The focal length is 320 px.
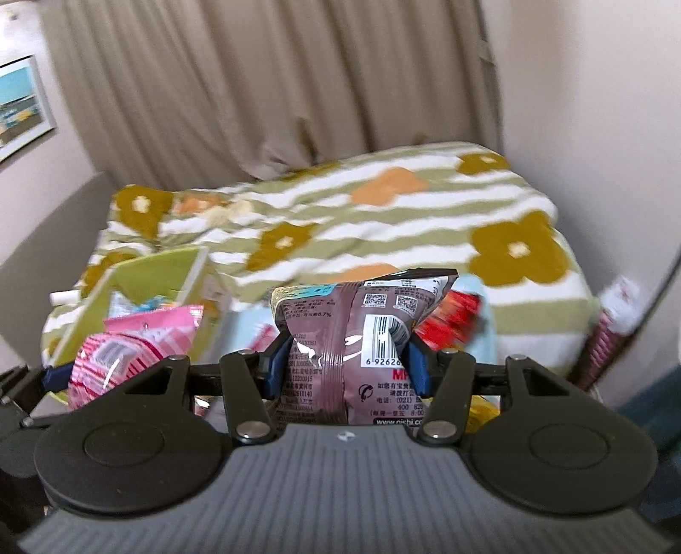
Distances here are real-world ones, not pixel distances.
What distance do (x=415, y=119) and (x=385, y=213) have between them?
25.87 inches

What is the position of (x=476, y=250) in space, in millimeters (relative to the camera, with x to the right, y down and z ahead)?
(330, -35, 749)

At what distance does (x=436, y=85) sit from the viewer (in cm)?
121.6

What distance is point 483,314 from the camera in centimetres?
38.4

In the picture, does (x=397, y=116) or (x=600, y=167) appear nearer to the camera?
(x=600, y=167)

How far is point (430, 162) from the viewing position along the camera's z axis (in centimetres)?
113.6

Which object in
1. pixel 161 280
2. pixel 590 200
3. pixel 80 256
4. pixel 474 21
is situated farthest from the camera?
pixel 80 256

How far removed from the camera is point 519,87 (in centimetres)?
94.7

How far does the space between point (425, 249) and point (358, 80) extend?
0.926 meters

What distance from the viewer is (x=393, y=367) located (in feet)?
0.343

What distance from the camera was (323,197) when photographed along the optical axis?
115.2 centimetres

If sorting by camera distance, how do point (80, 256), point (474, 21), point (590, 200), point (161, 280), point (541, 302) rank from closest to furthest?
1. point (161, 280)
2. point (541, 302)
3. point (590, 200)
4. point (474, 21)
5. point (80, 256)

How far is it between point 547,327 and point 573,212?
53.4 cm

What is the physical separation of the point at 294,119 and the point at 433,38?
0.722 m

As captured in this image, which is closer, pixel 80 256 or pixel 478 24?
pixel 478 24

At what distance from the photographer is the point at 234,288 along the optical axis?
87.2 centimetres

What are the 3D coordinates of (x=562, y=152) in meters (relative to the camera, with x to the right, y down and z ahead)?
(0.715, -0.368, 0.818)

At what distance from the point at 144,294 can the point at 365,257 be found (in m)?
0.560

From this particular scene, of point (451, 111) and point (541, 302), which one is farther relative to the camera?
point (451, 111)

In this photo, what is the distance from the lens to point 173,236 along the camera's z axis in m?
1.189

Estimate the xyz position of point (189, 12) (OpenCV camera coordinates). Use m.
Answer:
(-0.671, -1.082, 0.911)

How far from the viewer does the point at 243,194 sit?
1.369m

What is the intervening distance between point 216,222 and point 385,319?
1.206m
